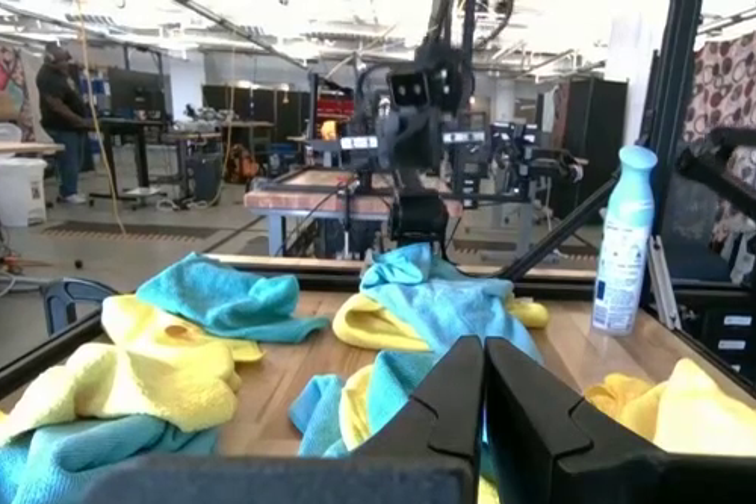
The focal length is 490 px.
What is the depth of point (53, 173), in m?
4.987
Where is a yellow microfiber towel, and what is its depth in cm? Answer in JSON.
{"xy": [111, 383], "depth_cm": 34.2}
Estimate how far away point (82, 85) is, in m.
4.763
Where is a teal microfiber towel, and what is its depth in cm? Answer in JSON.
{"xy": [238, 303], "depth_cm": 58.0}
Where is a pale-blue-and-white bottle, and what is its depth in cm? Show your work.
Location: (628, 224)
Endpoints: (610, 334), (641, 147)
Apparent size = sqrt((641 - 610)^2 + (334 - 147)^2) = 190 px
Actual size: about 24.4 cm
Distance from the camera = focal length * actual size / apparent size = 490 * 24.4 / 190 = 62.9 cm
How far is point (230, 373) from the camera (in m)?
0.455
